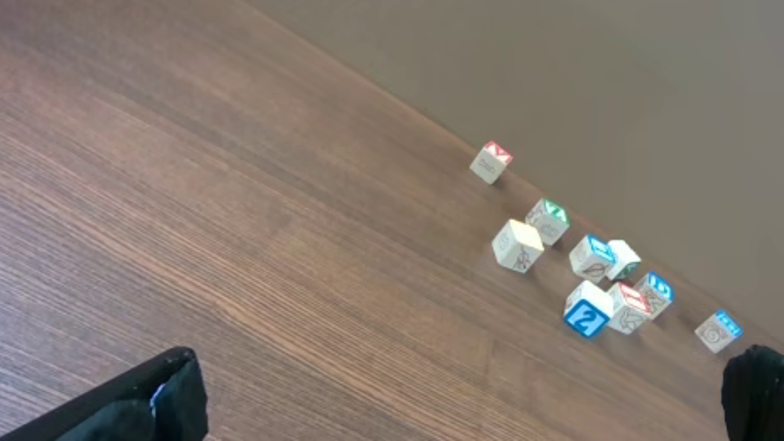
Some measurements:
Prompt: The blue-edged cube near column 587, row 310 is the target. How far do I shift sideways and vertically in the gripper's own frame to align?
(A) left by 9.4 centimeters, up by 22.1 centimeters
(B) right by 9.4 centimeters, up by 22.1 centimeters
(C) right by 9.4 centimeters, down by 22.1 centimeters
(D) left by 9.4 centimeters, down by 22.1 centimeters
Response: (C)

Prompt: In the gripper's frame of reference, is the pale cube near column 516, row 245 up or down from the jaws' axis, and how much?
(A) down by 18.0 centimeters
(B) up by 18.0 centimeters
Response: (A)

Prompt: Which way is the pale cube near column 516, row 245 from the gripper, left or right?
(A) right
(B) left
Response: (A)

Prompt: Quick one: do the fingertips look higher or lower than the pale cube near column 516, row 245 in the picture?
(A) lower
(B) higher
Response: (A)

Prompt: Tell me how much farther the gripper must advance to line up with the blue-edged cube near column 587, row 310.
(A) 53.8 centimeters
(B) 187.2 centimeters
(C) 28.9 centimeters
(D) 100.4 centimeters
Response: (C)

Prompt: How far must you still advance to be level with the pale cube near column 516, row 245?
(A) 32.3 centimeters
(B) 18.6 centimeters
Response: (A)

